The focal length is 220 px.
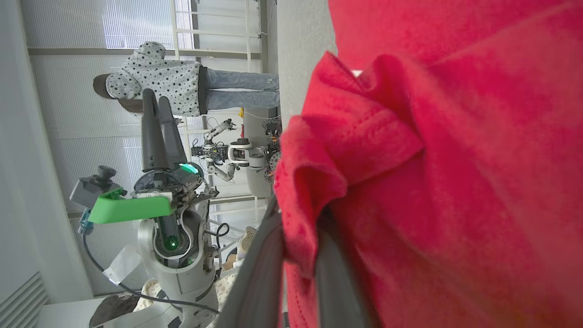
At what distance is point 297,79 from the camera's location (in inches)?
13.78

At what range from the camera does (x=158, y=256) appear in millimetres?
265

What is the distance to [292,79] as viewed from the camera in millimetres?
378

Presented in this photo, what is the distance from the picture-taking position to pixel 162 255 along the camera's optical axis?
9.95 inches

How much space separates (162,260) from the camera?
0.266 m

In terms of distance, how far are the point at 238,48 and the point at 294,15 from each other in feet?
10.170

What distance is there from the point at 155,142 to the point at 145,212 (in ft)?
0.235

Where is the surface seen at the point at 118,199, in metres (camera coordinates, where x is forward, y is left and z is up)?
(0.242, 0.190, -0.040)

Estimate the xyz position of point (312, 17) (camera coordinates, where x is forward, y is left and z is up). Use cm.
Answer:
(26.1, -2.5, 17.1)

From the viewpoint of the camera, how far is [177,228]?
24.9cm

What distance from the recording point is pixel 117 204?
21.4 centimetres

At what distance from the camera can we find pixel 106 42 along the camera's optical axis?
267.7cm

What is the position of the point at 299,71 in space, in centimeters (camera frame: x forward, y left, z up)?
(33.5, -1.2, 13.8)

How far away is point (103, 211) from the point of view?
219 millimetres
